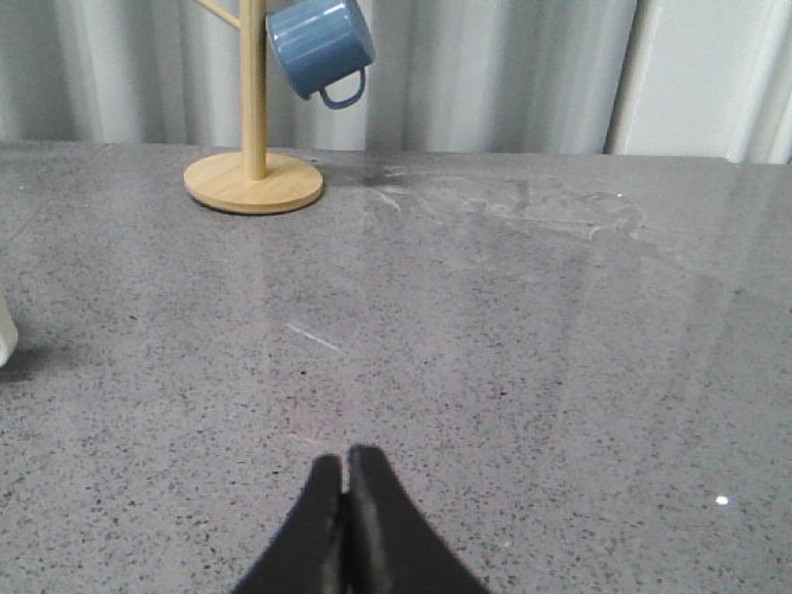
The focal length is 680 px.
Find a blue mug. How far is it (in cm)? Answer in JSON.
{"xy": [320, 38], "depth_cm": 52.8}
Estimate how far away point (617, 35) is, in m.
0.698
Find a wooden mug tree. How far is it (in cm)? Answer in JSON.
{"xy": [252, 180], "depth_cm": 62.0}
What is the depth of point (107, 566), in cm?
27.8
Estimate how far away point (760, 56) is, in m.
0.694
